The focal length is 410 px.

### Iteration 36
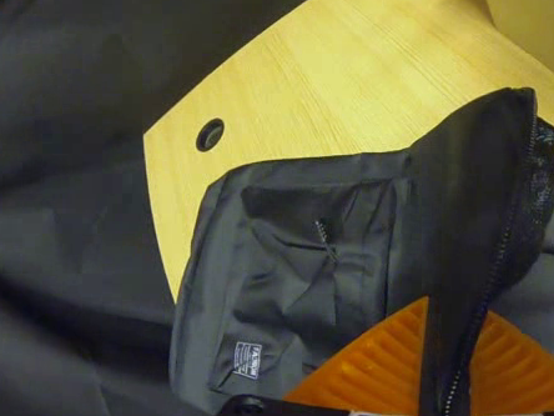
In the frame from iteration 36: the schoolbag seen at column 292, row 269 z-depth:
34.8 cm

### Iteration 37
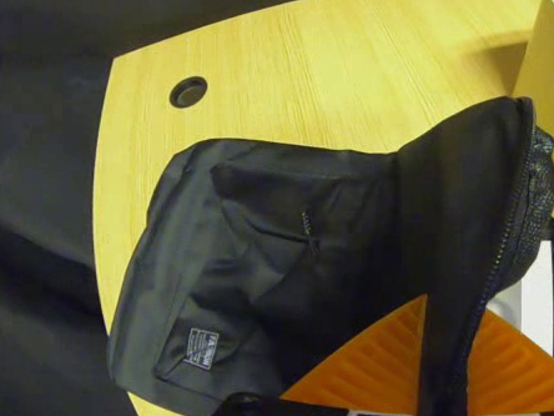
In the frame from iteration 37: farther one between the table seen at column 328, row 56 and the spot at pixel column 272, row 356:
the table seen at column 328, row 56
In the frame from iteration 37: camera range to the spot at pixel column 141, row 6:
48.6 cm
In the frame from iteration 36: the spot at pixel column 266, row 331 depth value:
32.9 cm
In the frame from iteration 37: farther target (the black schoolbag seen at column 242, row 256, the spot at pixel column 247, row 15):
the spot at pixel column 247, row 15
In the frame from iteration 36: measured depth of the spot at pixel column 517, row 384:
8.1 cm
